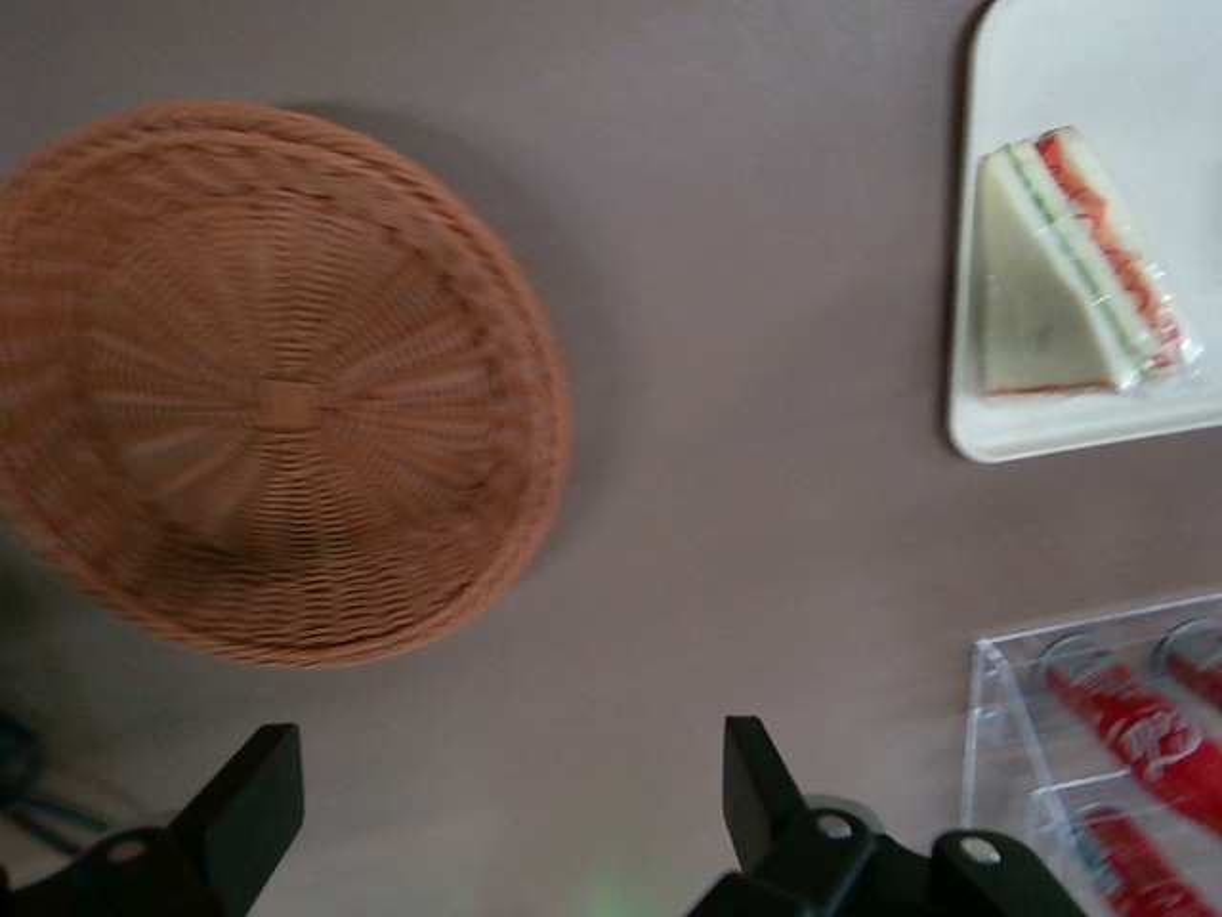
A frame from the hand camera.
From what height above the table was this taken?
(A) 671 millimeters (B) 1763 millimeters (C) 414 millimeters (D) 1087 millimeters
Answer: C
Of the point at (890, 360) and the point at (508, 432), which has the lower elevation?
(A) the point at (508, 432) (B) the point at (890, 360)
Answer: B
